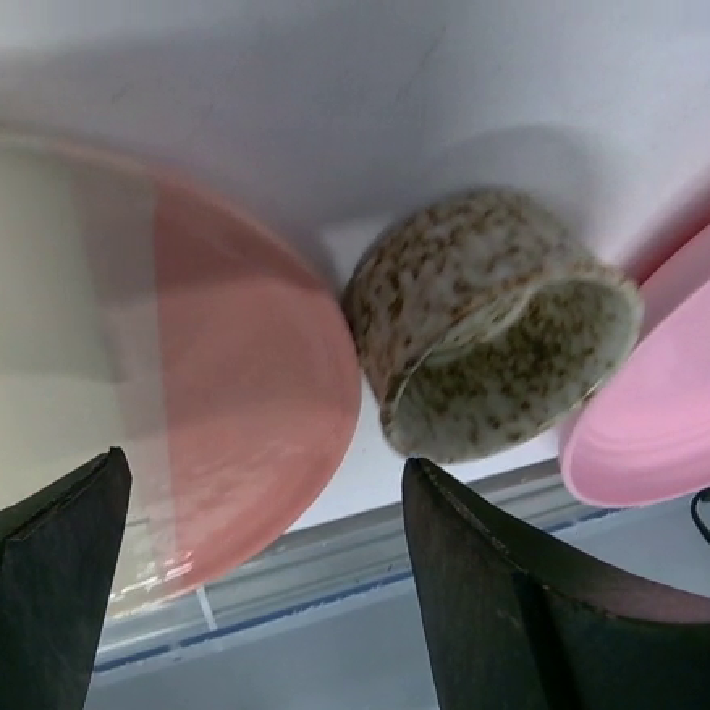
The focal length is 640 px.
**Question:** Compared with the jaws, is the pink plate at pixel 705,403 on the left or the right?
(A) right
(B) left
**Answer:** A

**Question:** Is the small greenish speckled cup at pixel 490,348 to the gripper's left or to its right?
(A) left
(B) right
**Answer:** B

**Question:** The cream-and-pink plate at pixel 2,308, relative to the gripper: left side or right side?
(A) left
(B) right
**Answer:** A

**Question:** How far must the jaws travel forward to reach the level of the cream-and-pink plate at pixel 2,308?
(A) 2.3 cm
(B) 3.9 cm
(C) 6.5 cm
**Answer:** A

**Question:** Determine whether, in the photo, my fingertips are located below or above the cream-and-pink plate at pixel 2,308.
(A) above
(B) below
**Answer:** B

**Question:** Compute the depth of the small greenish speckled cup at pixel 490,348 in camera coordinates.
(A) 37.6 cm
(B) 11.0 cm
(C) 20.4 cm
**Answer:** C

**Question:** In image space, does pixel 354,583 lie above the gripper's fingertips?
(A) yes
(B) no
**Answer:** B

